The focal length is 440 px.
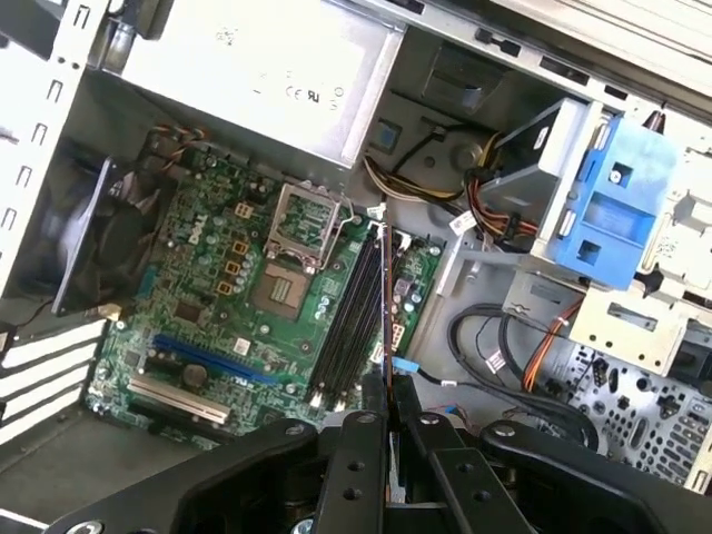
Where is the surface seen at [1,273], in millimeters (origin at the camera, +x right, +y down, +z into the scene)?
(-175, 1, 215)

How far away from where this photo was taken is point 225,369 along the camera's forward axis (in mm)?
376

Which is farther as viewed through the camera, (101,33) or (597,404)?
(597,404)

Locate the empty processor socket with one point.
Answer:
(279, 290)

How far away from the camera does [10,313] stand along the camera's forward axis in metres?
0.232

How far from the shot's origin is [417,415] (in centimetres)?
12.5

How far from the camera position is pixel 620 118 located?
22.5cm

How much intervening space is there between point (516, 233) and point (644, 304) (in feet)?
0.439

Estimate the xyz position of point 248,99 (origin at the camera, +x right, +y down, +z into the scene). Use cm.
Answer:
(-5.7, -9.0, 22.9)

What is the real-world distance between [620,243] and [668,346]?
0.222 feet

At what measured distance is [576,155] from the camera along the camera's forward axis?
0.229 meters

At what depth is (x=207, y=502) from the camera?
8.5 cm

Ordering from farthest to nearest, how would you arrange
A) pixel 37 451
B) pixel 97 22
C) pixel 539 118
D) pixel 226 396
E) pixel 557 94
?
pixel 226 396 → pixel 37 451 → pixel 539 118 → pixel 557 94 → pixel 97 22

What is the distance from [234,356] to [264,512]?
294 mm

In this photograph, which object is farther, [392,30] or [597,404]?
[597,404]

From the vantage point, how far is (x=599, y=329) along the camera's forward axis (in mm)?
239

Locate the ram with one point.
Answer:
(387, 300)

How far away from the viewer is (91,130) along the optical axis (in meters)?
0.237

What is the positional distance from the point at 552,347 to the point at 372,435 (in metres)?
0.344
